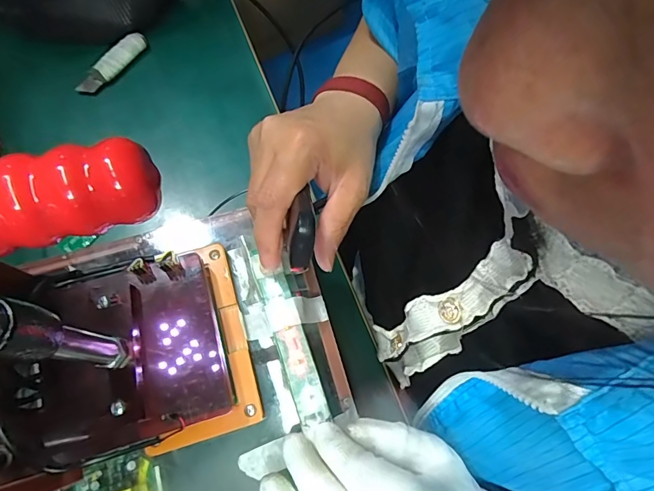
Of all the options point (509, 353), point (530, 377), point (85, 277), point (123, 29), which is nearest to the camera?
point (530, 377)

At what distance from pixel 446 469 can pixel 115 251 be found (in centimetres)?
26.3

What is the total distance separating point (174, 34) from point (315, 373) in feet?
1.339

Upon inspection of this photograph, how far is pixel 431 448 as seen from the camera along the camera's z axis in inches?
9.56

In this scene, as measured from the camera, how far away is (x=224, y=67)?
19.00 inches

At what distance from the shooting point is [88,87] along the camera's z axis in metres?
0.448

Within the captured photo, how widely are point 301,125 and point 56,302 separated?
0.182 meters

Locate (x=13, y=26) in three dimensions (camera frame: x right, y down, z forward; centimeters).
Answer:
(-32.1, -22.4, 44.2)

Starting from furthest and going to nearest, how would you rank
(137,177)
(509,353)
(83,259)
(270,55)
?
(270,55)
(83,259)
(509,353)
(137,177)

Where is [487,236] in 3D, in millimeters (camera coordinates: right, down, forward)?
(90, -5, 241)

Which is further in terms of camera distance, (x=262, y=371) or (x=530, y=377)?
(x=262, y=371)

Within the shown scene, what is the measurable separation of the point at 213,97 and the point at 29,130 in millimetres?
188

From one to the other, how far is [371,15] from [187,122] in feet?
0.700

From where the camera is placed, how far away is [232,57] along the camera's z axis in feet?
1.611

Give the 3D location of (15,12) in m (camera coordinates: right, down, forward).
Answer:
(-0.310, -0.231, 0.429)

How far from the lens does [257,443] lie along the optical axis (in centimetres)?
27.7

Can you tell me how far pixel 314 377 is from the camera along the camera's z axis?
262mm

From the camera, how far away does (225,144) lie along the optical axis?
0.453 meters

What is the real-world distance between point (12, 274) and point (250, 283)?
14.0cm

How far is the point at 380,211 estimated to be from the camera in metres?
0.307

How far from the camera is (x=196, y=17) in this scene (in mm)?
490

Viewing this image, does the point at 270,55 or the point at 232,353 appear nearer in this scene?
the point at 232,353

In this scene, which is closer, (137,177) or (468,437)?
(137,177)
